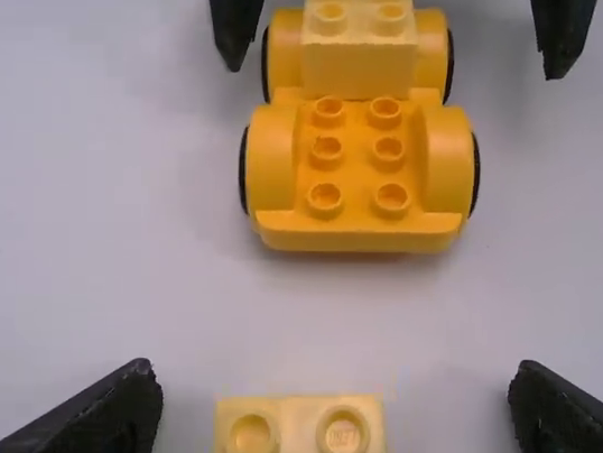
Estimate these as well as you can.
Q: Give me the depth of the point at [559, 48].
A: ~11.6 centimetres.
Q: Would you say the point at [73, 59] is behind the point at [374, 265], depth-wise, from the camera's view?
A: Yes.
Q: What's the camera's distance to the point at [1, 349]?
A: ~11.4 centimetres.
